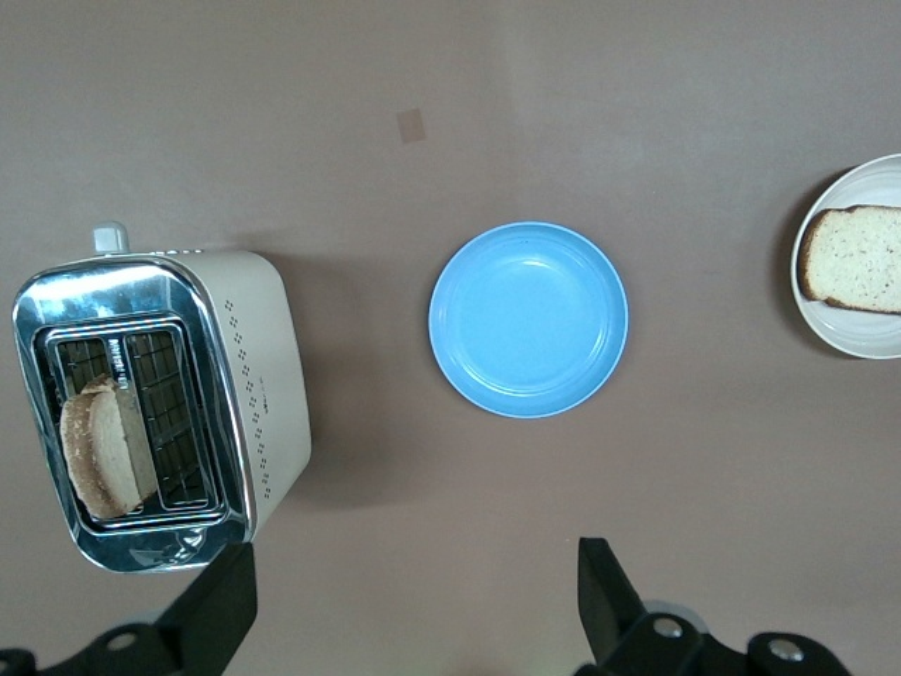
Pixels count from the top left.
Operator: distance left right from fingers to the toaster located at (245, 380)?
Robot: left 156 millimeters
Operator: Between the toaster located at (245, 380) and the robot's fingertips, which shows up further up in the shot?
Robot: the toaster located at (245, 380)
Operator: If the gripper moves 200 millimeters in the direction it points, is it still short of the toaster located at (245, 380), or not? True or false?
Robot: true
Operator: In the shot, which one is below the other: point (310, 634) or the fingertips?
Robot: point (310, 634)
